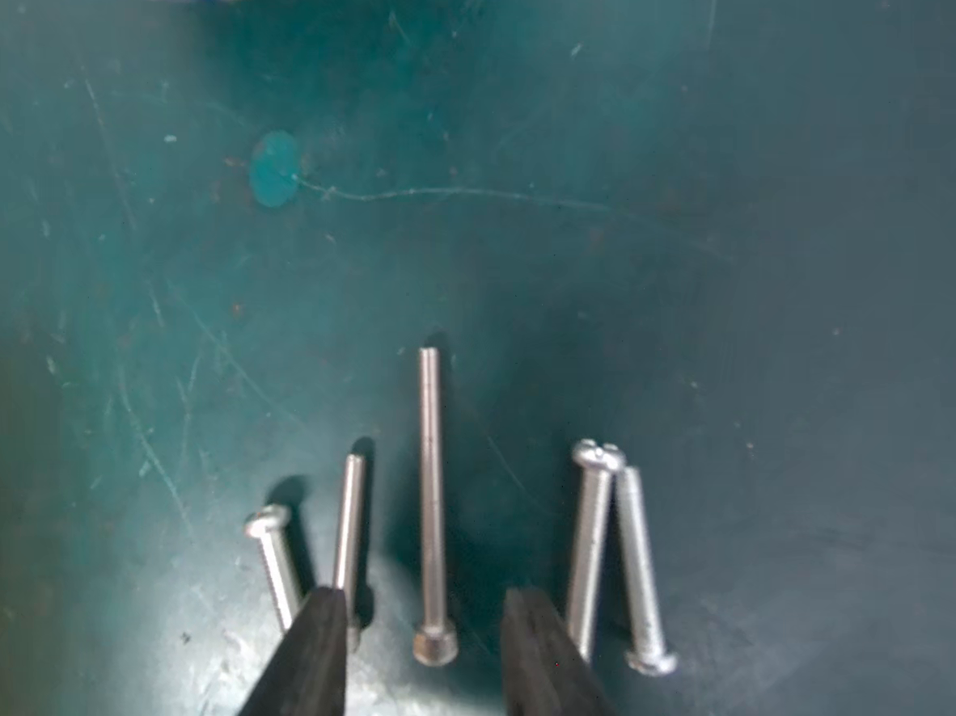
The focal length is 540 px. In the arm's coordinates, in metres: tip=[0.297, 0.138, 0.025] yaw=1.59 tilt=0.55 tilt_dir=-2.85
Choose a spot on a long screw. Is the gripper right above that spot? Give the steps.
Long screw: pixel (427, 505)
Where the gripper would land: (423, 591)
Offset right in the image ≈ 0.000 m
Offset up in the image ≈ 0.016 m
Image right, in the arm's axes = (cos(yaw), sin(yaw)) = (cos(1.59), sin(1.59)) = (-0.019, 1.000)
Image up, in the arm's axes = (-sin(yaw), cos(yaw)) = (-1.000, -0.019)
Move = offset right · image right + offset up · image up = 0.000 · (-0.019, 1.000) + 0.016 · (-1.000, -0.019) = (-0.016, 0.000) m
New position = tip + move = (0.297, 0.138) + (-0.016, 0.000) = (0.281, 0.138) m
Distance to move = √((-0.016)² + 0.000²) = 0.016 m
Lined up (within 0.02 m)? 0.016 < 0.02, so yes
